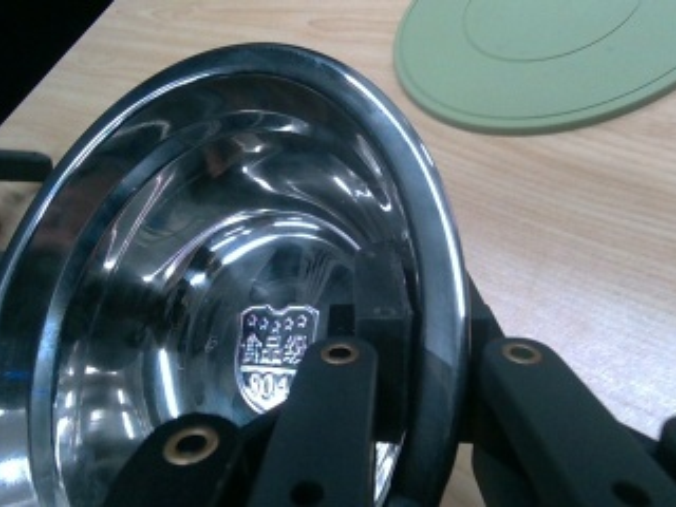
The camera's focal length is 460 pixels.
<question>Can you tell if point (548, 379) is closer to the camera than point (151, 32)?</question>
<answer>Yes</answer>
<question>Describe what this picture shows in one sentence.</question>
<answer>A black gripper holds the rim of a shiny metal bowl, tilted above a light wood-grain surface with a flat green round object on it.</answer>
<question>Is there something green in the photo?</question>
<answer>Yes, there is.</answer>
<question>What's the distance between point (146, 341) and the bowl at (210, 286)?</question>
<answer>Around 3.1 cm</answer>
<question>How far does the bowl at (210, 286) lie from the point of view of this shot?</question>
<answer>Around 17.6 cm</answer>
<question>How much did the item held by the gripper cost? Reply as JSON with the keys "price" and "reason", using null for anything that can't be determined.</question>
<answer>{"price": null, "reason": "The photo doesn't show what the item cost."}</answer>
